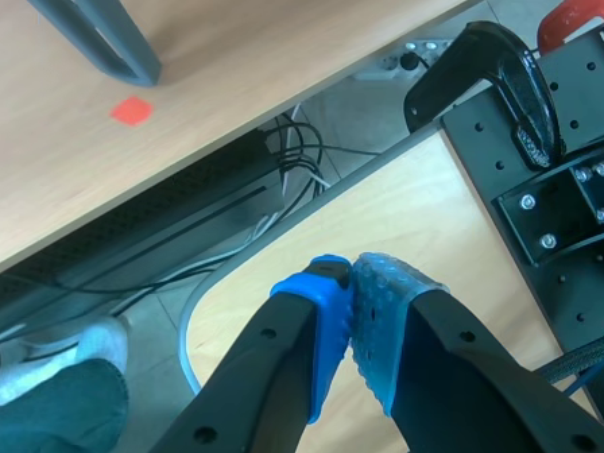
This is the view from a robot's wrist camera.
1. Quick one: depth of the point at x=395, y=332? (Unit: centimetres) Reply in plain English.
Maybe 10.6 centimeters.
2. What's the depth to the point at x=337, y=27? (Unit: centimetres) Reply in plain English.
About 39.3 centimeters.
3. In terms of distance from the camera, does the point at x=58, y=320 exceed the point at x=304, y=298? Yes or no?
Yes
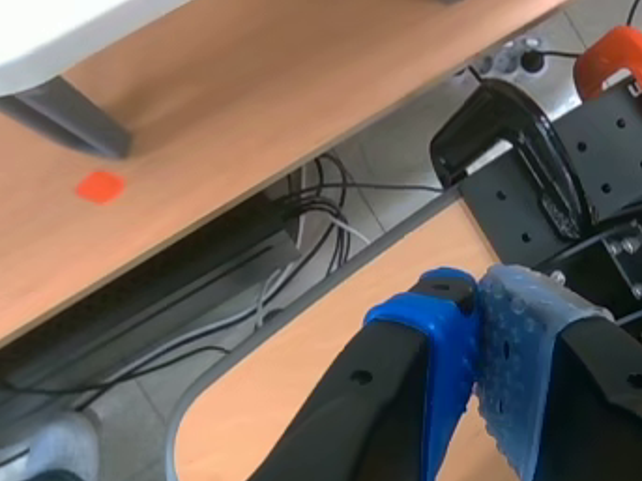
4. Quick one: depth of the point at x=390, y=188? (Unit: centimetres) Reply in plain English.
Maybe 115.9 centimeters.
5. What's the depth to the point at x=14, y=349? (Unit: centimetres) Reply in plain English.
About 60.7 centimeters.
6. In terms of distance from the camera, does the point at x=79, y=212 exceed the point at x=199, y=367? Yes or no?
No
